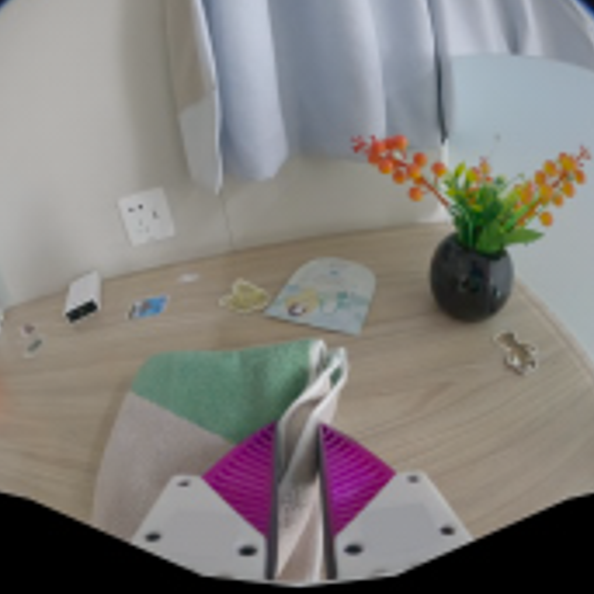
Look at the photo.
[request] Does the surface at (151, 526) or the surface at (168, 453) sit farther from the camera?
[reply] The surface at (168, 453)
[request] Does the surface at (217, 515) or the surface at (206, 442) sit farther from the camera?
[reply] The surface at (206, 442)
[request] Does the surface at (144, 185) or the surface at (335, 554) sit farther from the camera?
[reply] The surface at (144, 185)
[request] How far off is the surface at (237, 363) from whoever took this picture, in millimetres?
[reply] Around 227 millimetres
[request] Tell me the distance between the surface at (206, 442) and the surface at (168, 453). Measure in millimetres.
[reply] Around 32 millimetres
